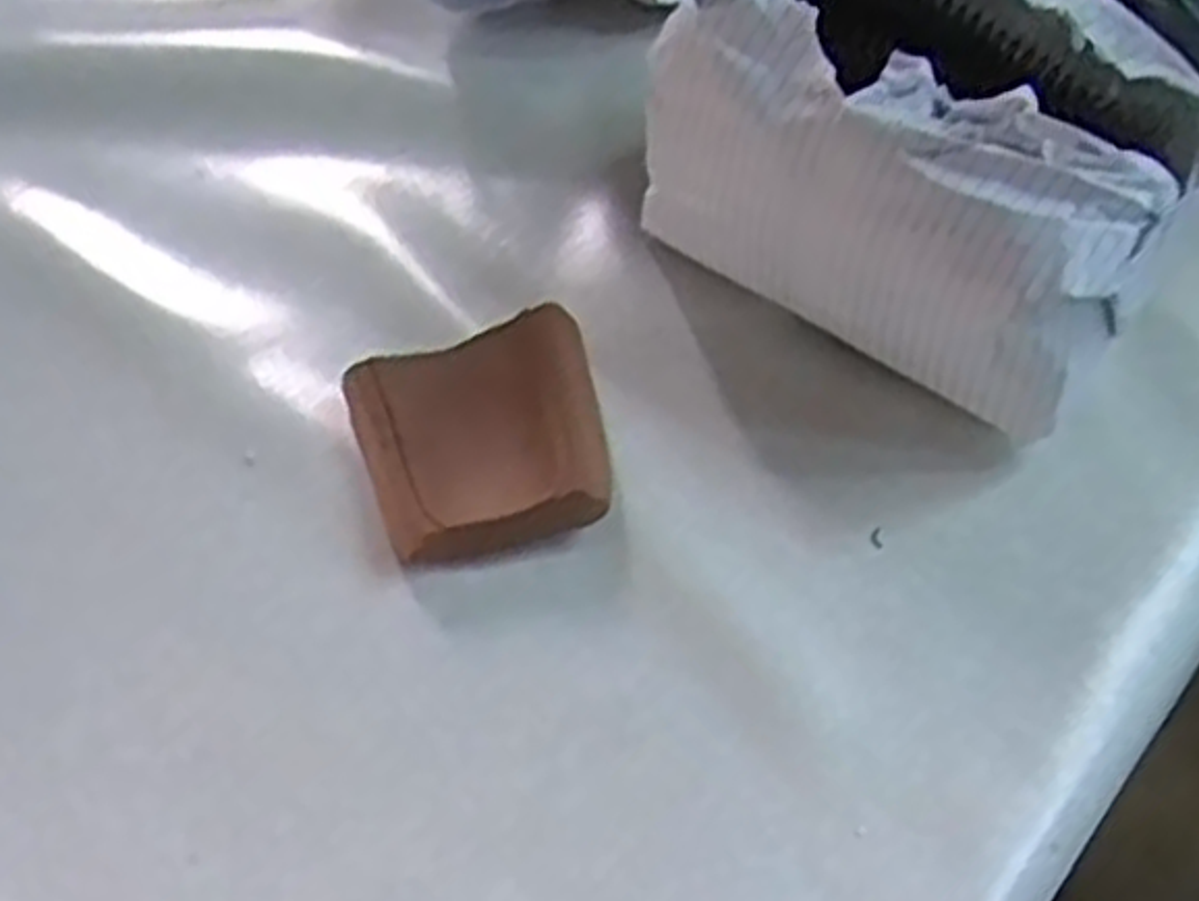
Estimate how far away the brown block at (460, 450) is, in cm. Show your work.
Opposite edges: (370, 479), (599, 406)
Physical size ≈ 8.8 cm
Apparent size = √((599 - 370)² + (479 - 406)²) = 240 px
Focal length ≈ 1290 px
Depth = focal length · physical size / apparent size = 1290 · 8.8 / 240 = 47.3 cm
